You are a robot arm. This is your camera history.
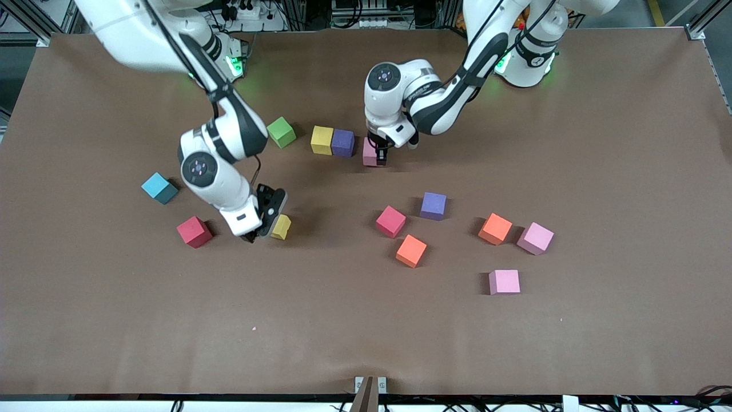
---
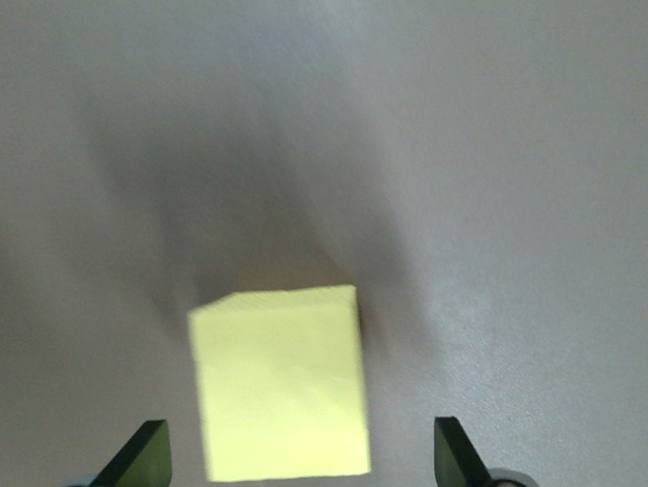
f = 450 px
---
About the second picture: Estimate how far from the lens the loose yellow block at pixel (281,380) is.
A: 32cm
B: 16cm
B
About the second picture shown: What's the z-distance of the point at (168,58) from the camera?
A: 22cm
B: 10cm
A
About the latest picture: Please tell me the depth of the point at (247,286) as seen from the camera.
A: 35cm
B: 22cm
B
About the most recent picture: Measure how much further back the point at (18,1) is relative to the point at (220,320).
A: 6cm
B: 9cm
A
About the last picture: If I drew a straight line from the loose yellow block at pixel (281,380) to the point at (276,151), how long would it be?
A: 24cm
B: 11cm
B
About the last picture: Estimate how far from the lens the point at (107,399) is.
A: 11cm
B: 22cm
B
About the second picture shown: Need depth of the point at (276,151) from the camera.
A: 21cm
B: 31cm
A
